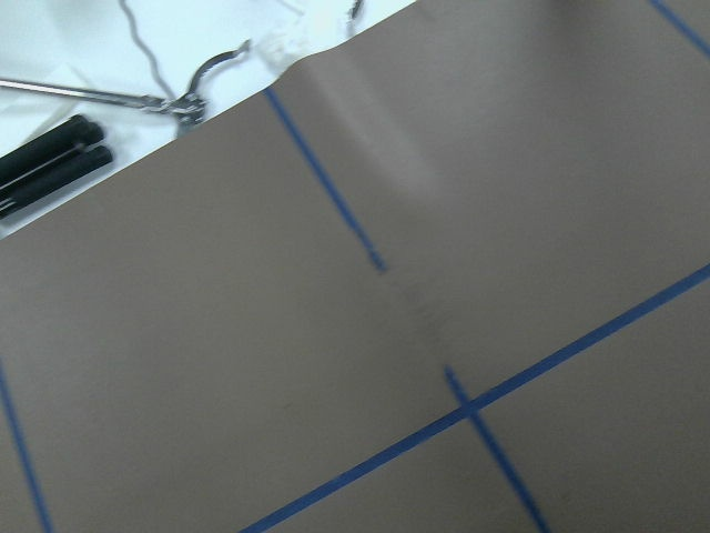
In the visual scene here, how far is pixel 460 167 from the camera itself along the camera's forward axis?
1.680 feet

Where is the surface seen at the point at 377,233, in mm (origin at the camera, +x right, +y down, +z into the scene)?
(22, -35, 508)

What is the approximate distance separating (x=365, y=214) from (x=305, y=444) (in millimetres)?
225

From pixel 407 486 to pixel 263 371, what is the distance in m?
0.166

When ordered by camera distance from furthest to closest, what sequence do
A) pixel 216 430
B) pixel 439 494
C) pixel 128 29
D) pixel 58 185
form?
pixel 128 29
pixel 58 185
pixel 216 430
pixel 439 494

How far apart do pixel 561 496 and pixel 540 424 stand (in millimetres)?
58

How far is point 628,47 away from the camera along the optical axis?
0.516 m

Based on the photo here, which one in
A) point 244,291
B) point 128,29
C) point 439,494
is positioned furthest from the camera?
point 128,29

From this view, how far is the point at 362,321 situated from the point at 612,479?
246 mm

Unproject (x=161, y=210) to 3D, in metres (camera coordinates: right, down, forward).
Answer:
(-0.208, -0.063, 0.554)

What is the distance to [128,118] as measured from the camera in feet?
2.346

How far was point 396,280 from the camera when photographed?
0.492 metres

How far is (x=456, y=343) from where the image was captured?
46.6 cm

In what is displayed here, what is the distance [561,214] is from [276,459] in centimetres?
34.5

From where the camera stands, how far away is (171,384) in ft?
1.638

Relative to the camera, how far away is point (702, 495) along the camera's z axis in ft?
1.326

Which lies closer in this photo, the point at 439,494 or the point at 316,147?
the point at 439,494

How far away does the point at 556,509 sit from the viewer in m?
0.418

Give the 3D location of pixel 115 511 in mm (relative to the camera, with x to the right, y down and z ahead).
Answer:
(-221, 223, 475)

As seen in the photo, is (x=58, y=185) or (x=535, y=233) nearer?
(x=535, y=233)

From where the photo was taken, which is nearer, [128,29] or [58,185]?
[58,185]

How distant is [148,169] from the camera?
0.571m

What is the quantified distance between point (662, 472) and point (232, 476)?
363mm
